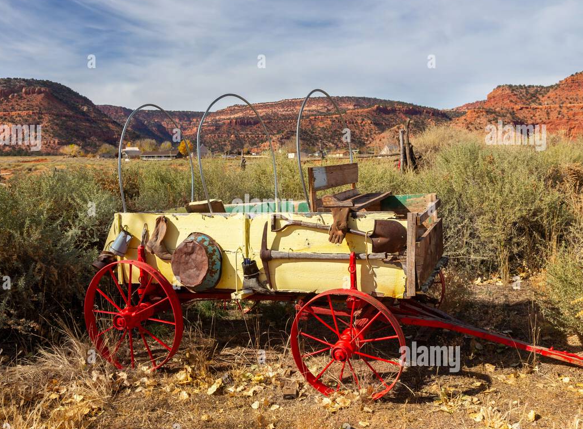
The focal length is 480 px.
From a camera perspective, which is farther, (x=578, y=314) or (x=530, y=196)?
(x=530, y=196)

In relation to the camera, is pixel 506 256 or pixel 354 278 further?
pixel 506 256

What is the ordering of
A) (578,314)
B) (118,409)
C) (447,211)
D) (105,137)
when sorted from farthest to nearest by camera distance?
(105,137) → (447,211) → (578,314) → (118,409)

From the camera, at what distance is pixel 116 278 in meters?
4.37

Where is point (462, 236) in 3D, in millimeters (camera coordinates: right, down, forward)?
(2302, 300, 6597)

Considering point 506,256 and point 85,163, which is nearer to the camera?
point 506,256

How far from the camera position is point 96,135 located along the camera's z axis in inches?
2194

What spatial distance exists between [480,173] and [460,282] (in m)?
2.55

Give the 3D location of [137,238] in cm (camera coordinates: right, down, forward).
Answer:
(-123, 19, 373)

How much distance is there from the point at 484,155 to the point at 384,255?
633cm

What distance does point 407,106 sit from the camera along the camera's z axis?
63769 millimetres

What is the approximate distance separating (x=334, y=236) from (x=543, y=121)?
52429mm

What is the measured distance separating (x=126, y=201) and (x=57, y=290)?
10.5 feet

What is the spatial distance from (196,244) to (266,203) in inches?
71.5

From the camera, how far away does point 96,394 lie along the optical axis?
3.31m

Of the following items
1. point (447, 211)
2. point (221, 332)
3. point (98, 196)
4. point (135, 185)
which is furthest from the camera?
point (135, 185)

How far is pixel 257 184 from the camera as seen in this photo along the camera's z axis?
9.25 metres

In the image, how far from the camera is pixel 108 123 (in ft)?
210

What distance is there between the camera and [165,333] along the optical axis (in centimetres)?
450

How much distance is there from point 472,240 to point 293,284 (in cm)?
391

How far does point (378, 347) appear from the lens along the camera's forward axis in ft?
14.1

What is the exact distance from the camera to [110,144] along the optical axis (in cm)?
5442

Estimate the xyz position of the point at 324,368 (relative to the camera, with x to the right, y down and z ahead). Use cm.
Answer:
(23, 109, 335)
